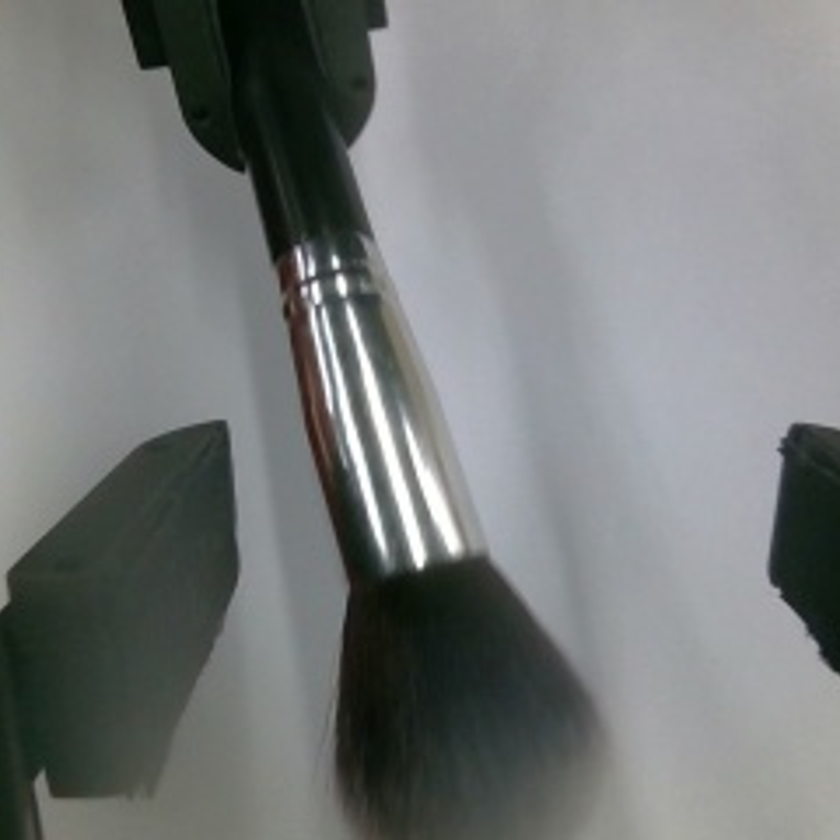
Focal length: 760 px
Prompt: How much distance separates the camera from the silver ferrule? [inches]
Response: 4.0 inches.

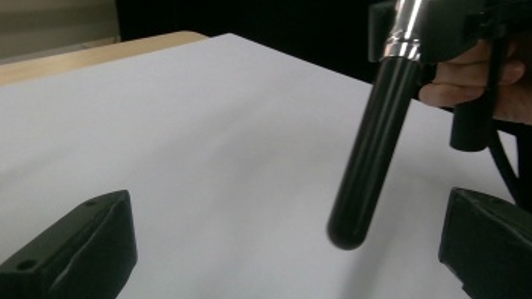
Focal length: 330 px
Prompt: How much distance separates the camera from the black handle @ 391,93? [inches]
Response: 5.0 inches.

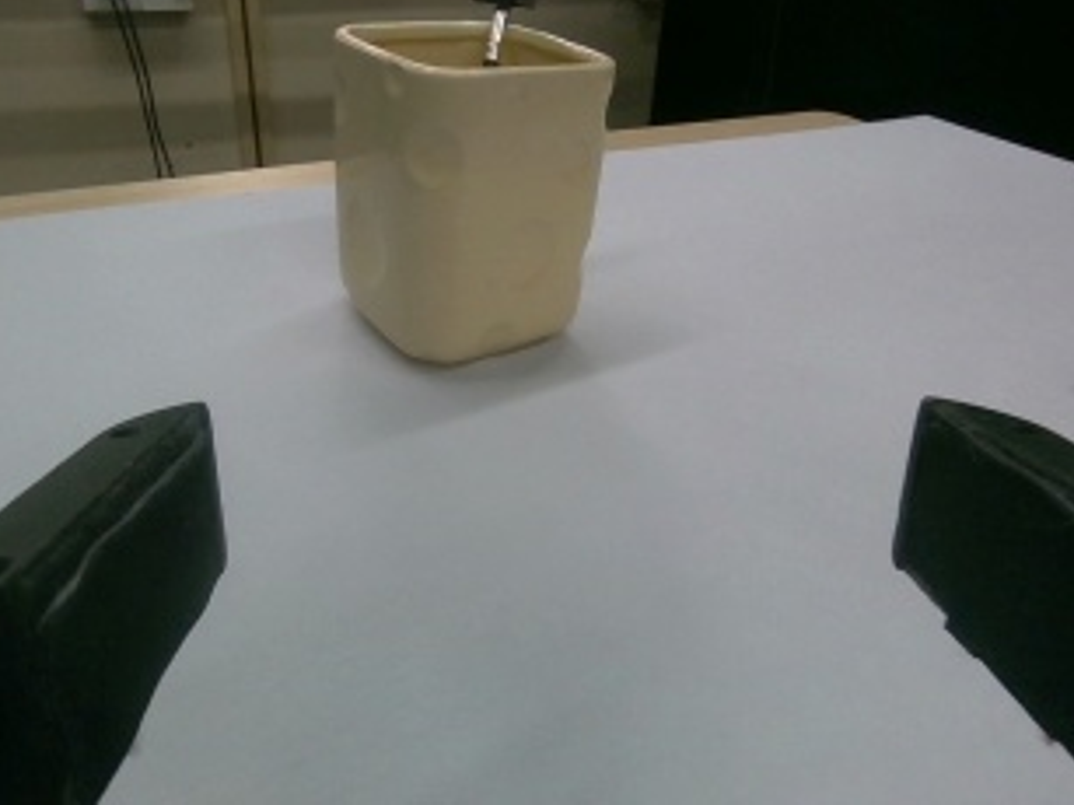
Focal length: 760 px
Prompt: How much distance separates the camera from the cup? [inches]
Response: 9.3 inches.

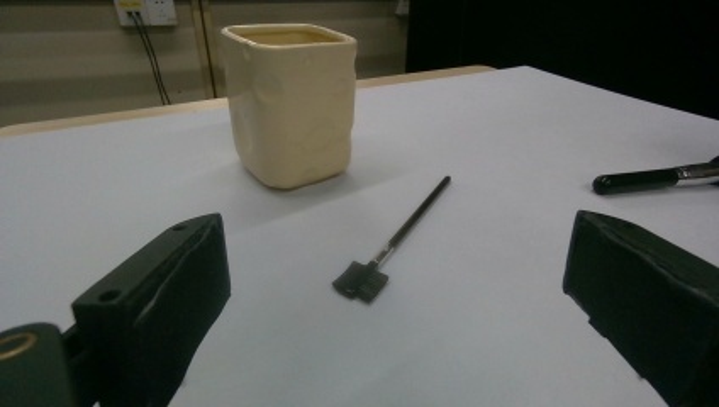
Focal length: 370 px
Prompt: How much distance separates the camera from the black-bristled brush @ 360,284? [inches]
Response: 8.4 inches.

